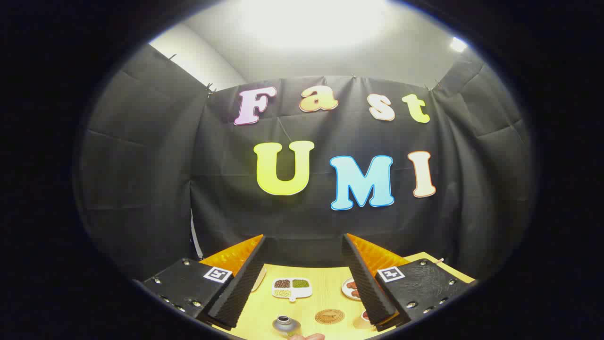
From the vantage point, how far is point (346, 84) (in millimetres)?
807

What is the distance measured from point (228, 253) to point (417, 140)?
995mm

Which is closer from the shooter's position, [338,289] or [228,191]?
[338,289]

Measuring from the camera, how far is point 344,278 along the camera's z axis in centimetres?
52.3

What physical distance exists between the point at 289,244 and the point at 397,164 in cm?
73.1

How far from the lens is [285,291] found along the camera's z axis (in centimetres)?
43.4

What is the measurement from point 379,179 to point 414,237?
44.9 centimetres

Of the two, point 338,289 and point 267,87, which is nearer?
point 338,289

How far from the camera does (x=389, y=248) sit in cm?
66.2

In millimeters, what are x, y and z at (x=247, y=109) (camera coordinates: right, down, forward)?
(-376, -484, 844)

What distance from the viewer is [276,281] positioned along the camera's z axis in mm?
510

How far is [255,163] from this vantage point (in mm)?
779

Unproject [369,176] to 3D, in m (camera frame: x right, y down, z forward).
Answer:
(0.302, 0.002, 0.717)

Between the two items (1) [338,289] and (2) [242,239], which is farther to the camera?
(2) [242,239]

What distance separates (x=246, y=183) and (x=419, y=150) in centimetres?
98.9

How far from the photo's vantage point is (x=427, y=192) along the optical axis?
26.51 inches

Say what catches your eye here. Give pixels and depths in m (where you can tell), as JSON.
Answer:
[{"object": "plate", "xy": [349, 291]}, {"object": "round brown coaster", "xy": [329, 316]}, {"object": "small grey cup", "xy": [286, 325]}, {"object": "white divided dish", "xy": [291, 289], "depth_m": 0.450}, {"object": "yellow table", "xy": [325, 295]}]

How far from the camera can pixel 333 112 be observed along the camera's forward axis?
780mm
